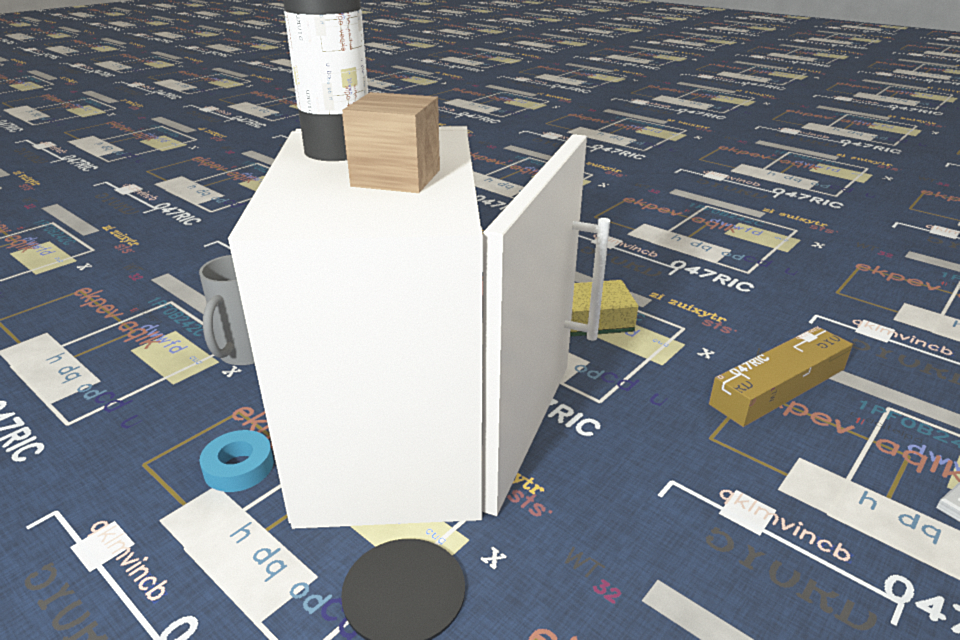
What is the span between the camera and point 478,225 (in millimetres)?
469

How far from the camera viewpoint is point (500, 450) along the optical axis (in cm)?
56.6

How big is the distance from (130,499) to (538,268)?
1.389 feet

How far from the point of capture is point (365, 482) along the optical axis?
1.863ft

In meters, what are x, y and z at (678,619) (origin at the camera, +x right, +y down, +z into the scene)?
(0.151, 0.227, 0.518)

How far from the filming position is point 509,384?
55.2 cm

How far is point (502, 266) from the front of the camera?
18.52 inches

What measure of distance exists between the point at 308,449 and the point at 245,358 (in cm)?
28.8

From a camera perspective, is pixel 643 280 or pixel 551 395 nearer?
pixel 551 395

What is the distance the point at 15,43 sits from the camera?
2.50 metres

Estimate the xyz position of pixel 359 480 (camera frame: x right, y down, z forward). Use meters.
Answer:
(-0.100, 0.133, 0.566)

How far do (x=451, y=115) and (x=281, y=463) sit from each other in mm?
1305

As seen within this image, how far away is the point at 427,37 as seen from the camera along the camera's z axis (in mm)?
2612

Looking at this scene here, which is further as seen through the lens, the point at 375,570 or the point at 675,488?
the point at 675,488

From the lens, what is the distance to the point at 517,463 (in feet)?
2.09

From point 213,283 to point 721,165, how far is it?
41.23 inches

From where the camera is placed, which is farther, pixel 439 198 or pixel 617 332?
pixel 617 332
